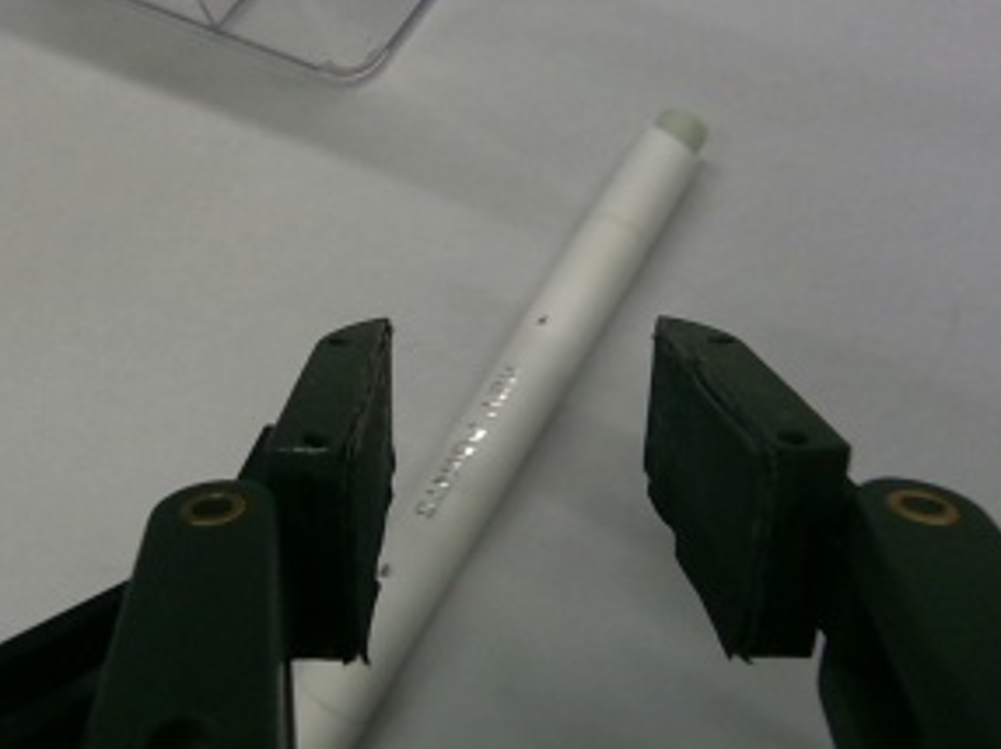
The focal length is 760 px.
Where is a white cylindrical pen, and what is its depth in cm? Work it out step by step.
Pixel: (435, 530)
Edge pixels: (463, 411), (526, 448)
Apparent span = sqrt((526 - 463)**2 + (448 - 411)**2) = 73 px
Physical span ~ 1.3 cm
Distance from the camera = focal length * physical span / apparent span = 760 * 1.3 / 73 = 13.5 cm
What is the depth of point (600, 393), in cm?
13.5
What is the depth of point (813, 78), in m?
0.156
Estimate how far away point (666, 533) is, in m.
0.124
